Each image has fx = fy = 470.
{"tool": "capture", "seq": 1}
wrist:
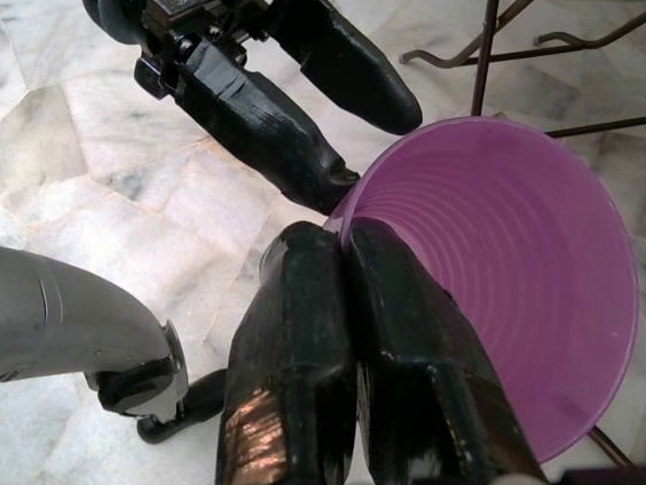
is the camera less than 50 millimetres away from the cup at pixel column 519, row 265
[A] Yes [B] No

B

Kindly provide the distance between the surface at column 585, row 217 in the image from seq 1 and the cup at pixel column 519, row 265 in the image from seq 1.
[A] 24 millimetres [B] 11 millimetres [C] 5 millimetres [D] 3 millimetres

A

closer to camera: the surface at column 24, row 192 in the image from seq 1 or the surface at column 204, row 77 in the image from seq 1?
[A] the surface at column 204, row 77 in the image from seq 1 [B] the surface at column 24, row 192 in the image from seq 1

A

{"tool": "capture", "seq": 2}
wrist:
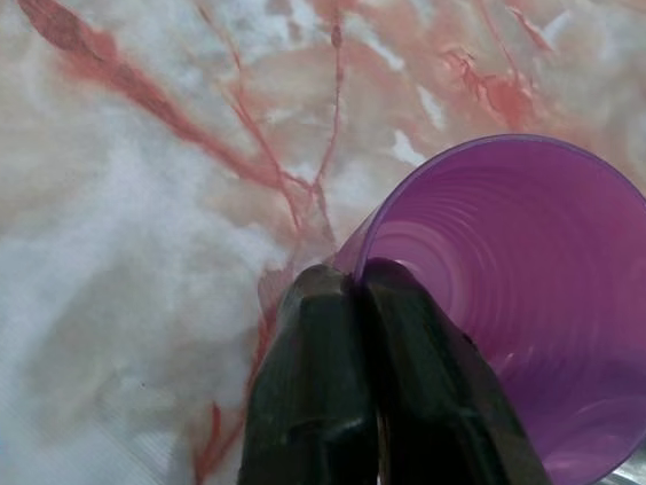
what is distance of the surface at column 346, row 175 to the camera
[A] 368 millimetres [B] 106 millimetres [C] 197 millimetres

C

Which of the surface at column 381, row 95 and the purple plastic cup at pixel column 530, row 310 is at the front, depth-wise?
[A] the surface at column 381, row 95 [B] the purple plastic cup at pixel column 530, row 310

B

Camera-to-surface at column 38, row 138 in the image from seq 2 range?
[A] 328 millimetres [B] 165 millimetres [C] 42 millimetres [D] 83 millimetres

B

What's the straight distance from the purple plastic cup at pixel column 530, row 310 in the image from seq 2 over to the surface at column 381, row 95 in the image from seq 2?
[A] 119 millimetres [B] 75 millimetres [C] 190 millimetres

A

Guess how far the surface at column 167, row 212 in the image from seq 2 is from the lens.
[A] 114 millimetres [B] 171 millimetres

B

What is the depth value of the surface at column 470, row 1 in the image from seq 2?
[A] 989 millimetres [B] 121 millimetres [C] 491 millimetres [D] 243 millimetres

D

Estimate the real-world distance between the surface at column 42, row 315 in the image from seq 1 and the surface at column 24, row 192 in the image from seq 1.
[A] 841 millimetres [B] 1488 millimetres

A

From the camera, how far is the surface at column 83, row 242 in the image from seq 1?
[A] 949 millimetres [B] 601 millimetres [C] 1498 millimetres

A

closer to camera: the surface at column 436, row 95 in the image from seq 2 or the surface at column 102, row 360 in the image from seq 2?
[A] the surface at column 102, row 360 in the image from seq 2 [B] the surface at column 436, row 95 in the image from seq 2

A

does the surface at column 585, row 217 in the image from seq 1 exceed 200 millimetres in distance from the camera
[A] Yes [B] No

B

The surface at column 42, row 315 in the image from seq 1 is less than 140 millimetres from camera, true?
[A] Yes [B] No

B

